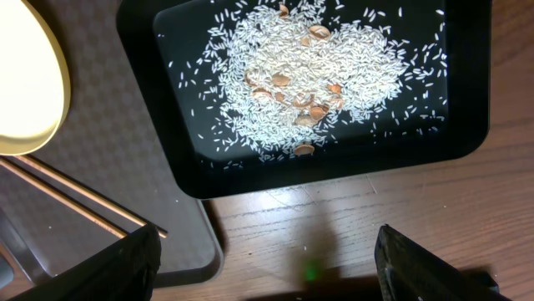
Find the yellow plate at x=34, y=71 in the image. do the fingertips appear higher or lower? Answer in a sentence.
In the image, the fingertips appear lower than the yellow plate at x=34, y=71.
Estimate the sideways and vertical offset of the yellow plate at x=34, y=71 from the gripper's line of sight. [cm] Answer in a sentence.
You'd go 24.4 centimeters left and 2.8 centimeters up.
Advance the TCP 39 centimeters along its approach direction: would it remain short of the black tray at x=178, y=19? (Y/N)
N
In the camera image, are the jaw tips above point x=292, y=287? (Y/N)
Y.
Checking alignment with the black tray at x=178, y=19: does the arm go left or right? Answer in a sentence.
Pretty sure it's left.
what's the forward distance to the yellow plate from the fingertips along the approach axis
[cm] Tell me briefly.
About 21.8 centimeters.
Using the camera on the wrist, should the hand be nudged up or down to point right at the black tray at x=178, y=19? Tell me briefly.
Should be up.
